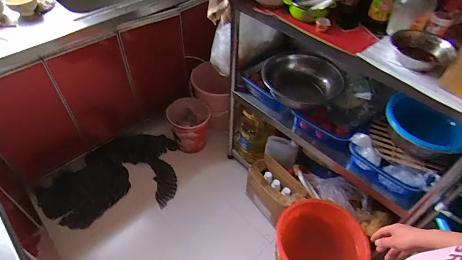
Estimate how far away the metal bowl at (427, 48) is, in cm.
79.9
